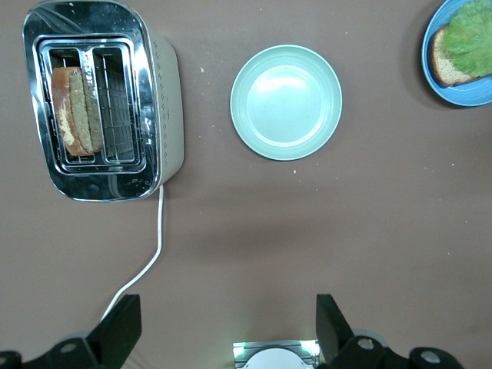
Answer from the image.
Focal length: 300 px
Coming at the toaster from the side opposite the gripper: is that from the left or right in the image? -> left
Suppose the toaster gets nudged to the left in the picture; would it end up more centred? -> no
